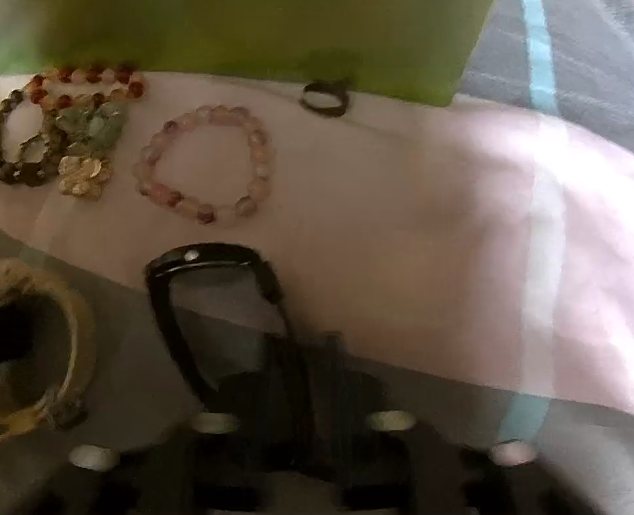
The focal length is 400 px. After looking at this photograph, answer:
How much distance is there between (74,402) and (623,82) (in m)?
0.328

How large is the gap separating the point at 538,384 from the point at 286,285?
105 millimetres

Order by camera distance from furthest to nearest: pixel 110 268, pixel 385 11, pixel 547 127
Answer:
pixel 547 127 > pixel 110 268 > pixel 385 11

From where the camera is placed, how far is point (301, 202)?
0.500 feet

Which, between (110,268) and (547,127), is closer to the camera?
(110,268)

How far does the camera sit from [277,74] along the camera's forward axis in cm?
16.6

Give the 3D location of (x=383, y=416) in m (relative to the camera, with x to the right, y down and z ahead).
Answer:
(0.015, 0.035, 0.082)

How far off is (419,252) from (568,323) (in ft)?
0.234

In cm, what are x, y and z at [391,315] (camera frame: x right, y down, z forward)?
(2.6, 2.1, 14.1)

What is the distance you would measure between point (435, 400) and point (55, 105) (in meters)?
0.213

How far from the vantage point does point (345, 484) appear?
66 mm

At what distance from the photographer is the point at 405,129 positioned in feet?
0.534

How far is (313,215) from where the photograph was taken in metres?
0.151

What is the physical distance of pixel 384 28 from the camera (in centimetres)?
13.0

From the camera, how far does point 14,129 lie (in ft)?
0.534

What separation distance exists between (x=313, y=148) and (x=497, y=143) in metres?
0.082

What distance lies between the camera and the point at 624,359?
0.135 meters

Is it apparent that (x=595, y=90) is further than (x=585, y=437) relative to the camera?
Yes

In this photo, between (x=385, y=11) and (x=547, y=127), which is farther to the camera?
(x=547, y=127)

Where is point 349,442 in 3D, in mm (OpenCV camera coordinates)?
(7, 37, 75)

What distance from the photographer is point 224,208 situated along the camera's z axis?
0.496 ft

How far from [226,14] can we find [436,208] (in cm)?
11.2

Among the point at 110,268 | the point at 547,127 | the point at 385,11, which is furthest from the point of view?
the point at 547,127
